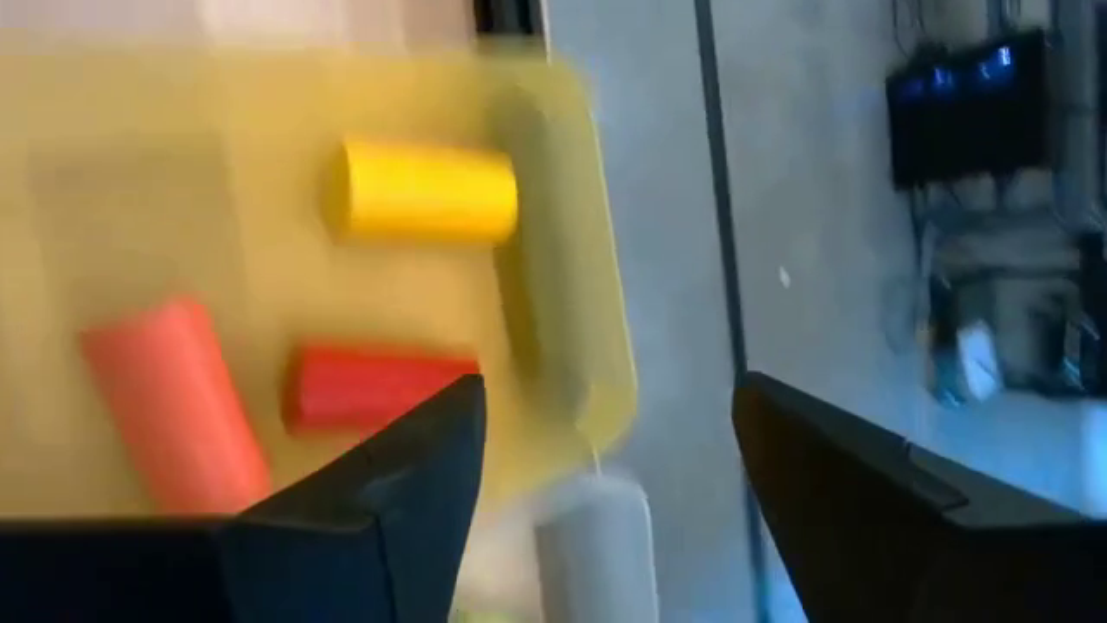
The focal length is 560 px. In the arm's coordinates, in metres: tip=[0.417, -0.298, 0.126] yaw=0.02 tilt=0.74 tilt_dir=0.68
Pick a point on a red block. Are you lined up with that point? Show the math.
Red block: pixel (374, 388)
Going straight down, the gripper lands at: (410, 381)
Gap right in the picture ≈ -0.012 m
Gap up in the picture ≈ -0.003 m
Picture right, in the arm's axes = (cos(yaw), sin(yaw)) = (cos(0.02), sin(0.02)) = (1.000, 0.020)
Picture up, in the arm's axes = (-sin(yaw), cos(yaw)) = (-0.020, 1.000)
Move = gap right * picture right + gap up * picture up = -0.012 * (1.000, 0.020) + (-0.003) * (-0.020, 1.000) = (-0.012, -0.003) m
Target = tip + move = (0.417, -0.298) + (-0.012, -0.003) = (0.405, -0.301) m
Length of the move = sqrt((-0.012)^2 + (-0.003)^2) = 0.012 m
Lined up (within 0.02 m)? 0.012 < 0.02, so yes
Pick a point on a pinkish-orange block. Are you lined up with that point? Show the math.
Pinkish-orange block: pixel (173, 404)
Going straight down, the gripper lands at: (410, 381)
Gap right in the picture ≈ -0.067 m
Gap up in the picture ≈ -0.005 m
Picture right, in the arm's axes = (cos(yaw), sin(yaw)) = (cos(0.02), sin(0.02)) = (1.000, 0.020)
Picture up, in the arm's axes = (-sin(yaw), cos(yaw)) = (-0.020, 1.000)
Move = gap right * picture right + gap up * picture up = -0.067 * (1.000, 0.020) + (-0.005) * (-0.020, 1.000) = (-0.067, -0.006) m
Target = tip + move = (0.417, -0.298) + (-0.067, -0.006) = (0.350, -0.304) m
Length of the move = sqrt((-0.067)^2 + (-0.006)^2) = 0.067 m
Lined up (within 0.02 m)? 0.067 >= 0.02, so no
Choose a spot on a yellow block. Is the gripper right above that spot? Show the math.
Yellow block: pixel (426, 191)
Going straight down, the gripper lands at: (410, 381)
Gap right in the picture ≈ -0.001 m
Gap up in the picture ≈ 0.062 m
Picture right, in the arm's axes = (cos(yaw), sin(yaw)) = (cos(0.02), sin(0.02)) = (1.000, 0.020)
Picture up, in the arm's axes = (-sin(yaw), cos(yaw)) = (-0.020, 1.000)
Move = gap right * picture right + gap up * picture up = -0.001 * (1.000, 0.020) + 0.062 * (-0.020, 1.000) = (-0.002, 0.062) m
Target = tip + move = (0.417, -0.298) + (-0.002, 0.062) = (0.415, -0.236) m
Length of the move = sqrt((-0.002)^2 + 0.062^2) = 0.062 m
Lined up (within 0.02 m)? 0.062 >= 0.02, so no
